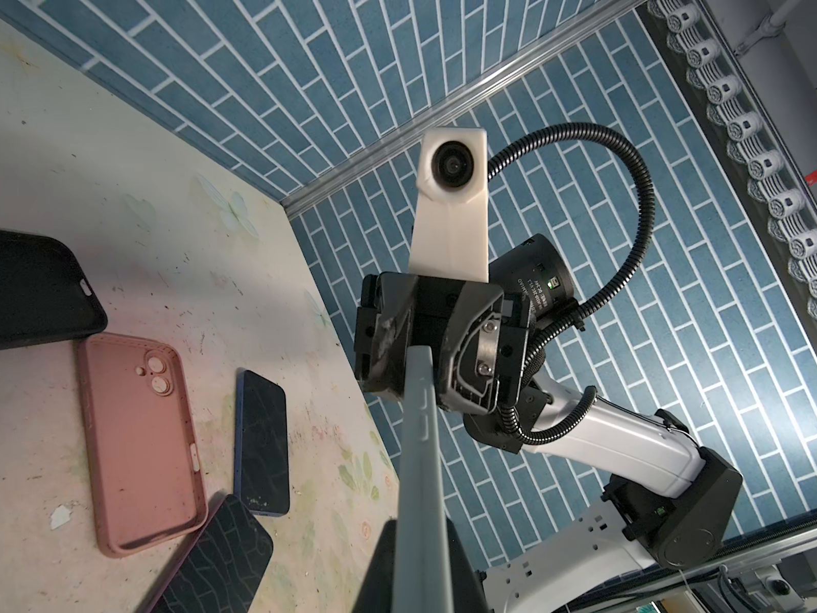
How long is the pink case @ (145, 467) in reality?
6.0 inches

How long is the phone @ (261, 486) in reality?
5.7 inches

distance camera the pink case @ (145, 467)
10.2 inches

